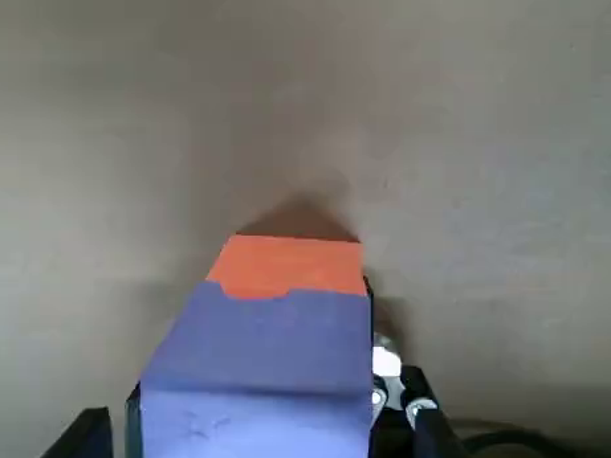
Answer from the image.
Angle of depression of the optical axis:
70 degrees
